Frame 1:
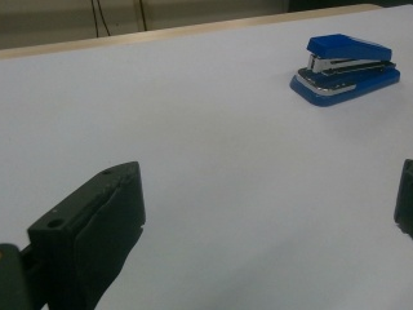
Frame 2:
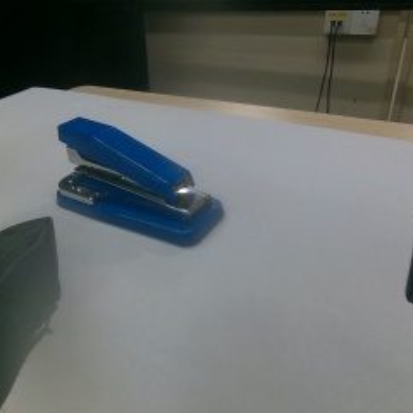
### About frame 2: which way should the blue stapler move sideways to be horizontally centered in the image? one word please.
right

